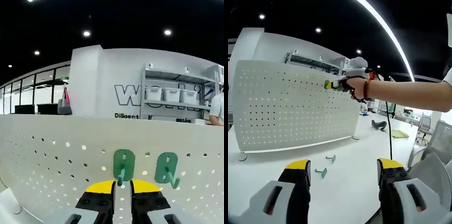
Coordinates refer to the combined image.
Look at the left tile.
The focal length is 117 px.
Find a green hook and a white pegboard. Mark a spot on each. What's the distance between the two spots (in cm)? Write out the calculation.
Green hook: pixel (123, 167), depth ~ 13.4 cm
White pegboard: pixel (44, 155), depth ~ 15.5 cm
Difference in the image plane ~ 12.9 cm
Depth difference = 15.5 - 13.4 = 2.1 cm
Straight-line distance = sqrt(difference in the image plane**2 + depth difference**2) = sqrt(12.9**2 + 2.1**2) = 13.1 cm
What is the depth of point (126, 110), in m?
2.56
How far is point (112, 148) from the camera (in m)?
0.13
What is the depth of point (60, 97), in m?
3.16
